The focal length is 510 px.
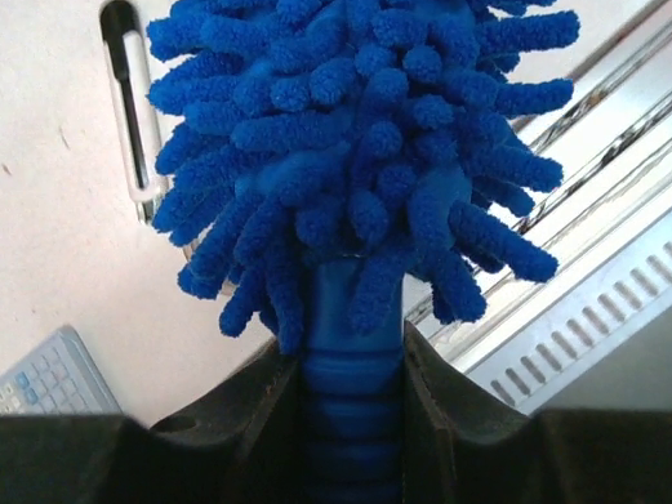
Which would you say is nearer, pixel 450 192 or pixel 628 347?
pixel 450 192

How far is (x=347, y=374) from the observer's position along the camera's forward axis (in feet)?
0.36

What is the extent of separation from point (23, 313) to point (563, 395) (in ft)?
1.24

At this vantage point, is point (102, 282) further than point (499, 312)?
Yes

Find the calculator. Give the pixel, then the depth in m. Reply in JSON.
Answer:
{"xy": [40, 379], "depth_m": 0.358}

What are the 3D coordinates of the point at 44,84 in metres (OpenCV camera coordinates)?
(-0.220, -0.126, 0.392)

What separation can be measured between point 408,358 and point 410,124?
1.99 inches

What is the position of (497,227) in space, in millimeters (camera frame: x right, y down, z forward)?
(33, -5, 104)

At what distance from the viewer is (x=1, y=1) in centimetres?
40.8

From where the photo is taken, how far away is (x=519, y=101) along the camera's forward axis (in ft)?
0.36

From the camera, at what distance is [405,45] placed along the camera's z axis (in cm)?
10.1

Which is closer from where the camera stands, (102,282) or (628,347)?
(628,347)

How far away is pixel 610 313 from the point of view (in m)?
0.27

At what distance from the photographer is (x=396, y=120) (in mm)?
103

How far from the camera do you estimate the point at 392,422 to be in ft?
0.36

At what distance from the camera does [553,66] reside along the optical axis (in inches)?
11.47

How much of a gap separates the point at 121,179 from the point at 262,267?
294mm

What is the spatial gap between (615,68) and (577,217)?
87 mm
